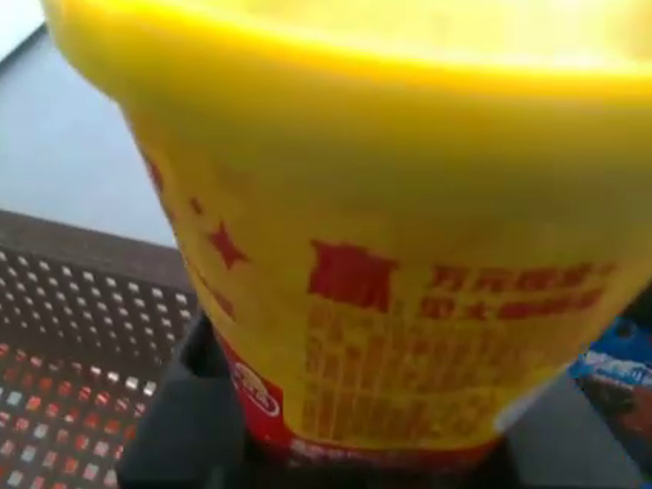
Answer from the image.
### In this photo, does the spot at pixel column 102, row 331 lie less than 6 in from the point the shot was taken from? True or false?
False.

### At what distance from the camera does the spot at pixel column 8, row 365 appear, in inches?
The spot at pixel column 8, row 365 sits about 9.7 in away.

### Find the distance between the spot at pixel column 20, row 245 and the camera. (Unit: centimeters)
Somewhere near 20.1 cm.

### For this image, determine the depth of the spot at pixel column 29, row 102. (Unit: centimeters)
Estimated at 143.6 cm.

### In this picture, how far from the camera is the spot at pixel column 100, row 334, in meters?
The camera is 0.228 m from the spot at pixel column 100, row 334.

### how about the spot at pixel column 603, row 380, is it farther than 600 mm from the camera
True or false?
False.

